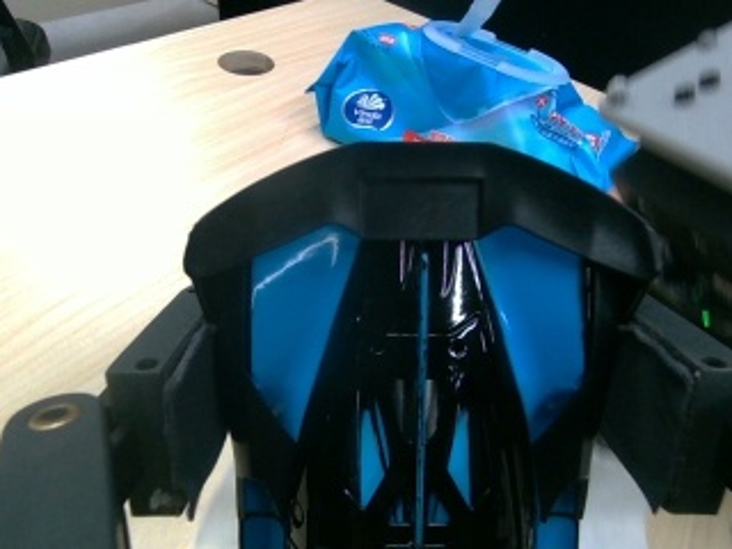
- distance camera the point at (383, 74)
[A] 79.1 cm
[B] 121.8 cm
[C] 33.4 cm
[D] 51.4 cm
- [C] 33.4 cm
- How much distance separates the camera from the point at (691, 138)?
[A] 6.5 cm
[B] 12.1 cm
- [B] 12.1 cm
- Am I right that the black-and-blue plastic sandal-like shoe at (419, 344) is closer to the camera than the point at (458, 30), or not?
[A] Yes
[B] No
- [A] Yes
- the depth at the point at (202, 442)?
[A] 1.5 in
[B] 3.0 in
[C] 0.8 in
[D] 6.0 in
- [B] 3.0 in
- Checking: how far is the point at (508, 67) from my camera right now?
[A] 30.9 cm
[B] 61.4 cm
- [A] 30.9 cm
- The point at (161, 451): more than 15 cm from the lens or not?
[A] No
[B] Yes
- [A] No
